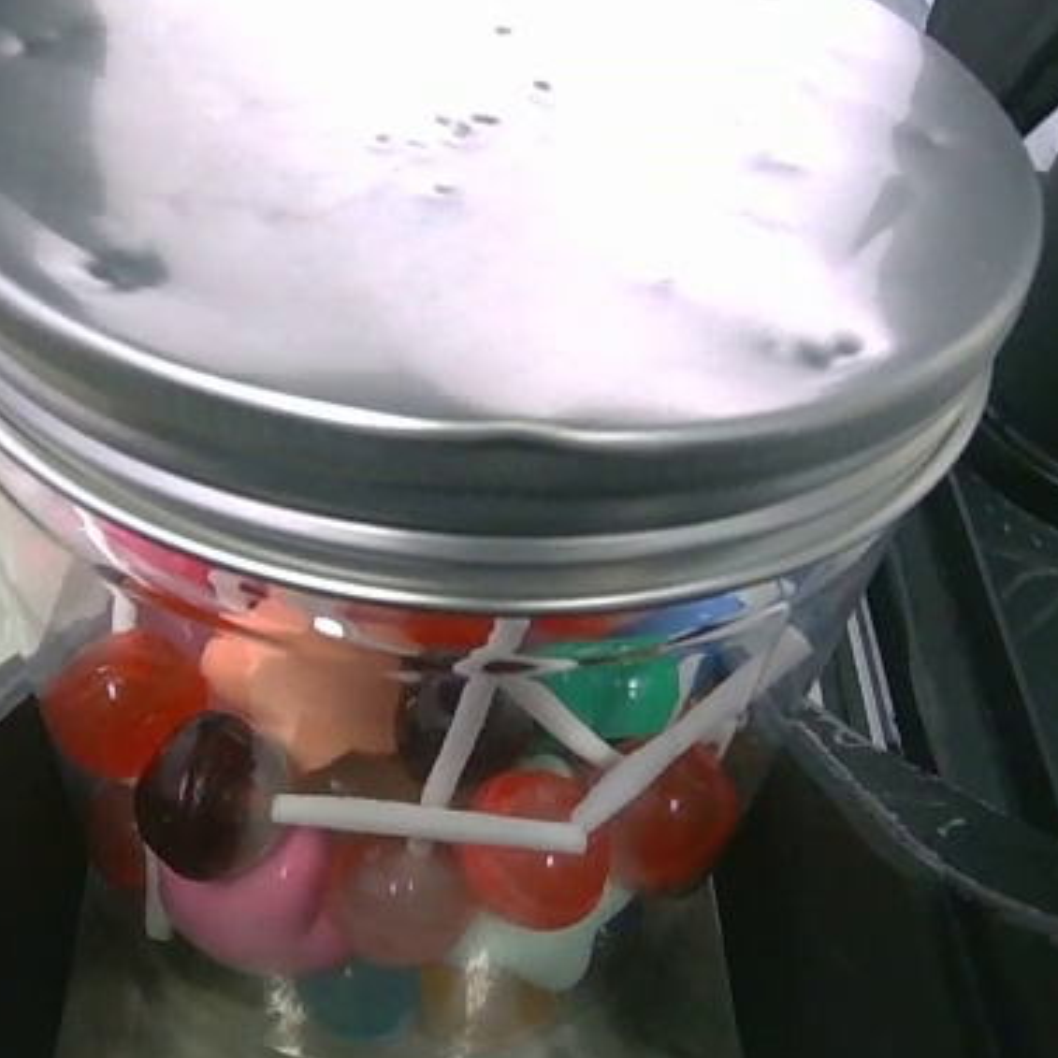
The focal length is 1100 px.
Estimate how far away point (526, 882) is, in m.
0.094
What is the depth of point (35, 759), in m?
0.107
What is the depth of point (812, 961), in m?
0.092
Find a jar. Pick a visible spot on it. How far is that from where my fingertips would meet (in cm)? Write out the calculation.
Where the fingertips would meet: pixel (418, 668), depth ≈ 14.9 cm
Jar: pixel (461, 290), depth ≈ 6.2 cm
Ahead = object depth - fingertip depth = 6.2 - 14.9 = -8.7 cm
Right of the fingertips ≈ 0.6 cm
Down from the fingertips ≈ -3.2 cm
Total distance = sqrt(ahead^2 + right^2 + down^2) = sqrt((-8.7)^2 + 0.6^2 + (-3.2)^2) = 9.3 cm
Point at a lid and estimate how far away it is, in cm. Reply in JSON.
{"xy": [413, 234], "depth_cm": 6.5}
